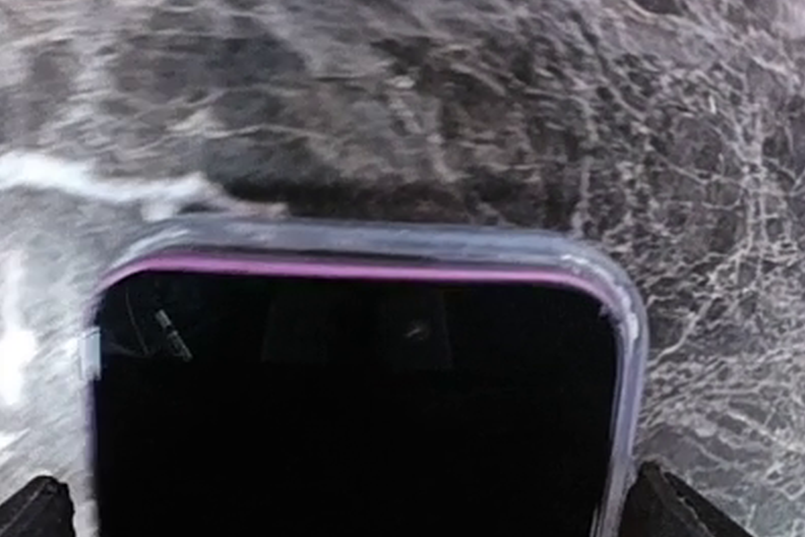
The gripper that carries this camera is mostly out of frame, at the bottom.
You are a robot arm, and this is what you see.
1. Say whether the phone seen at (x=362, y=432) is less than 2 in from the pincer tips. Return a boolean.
true
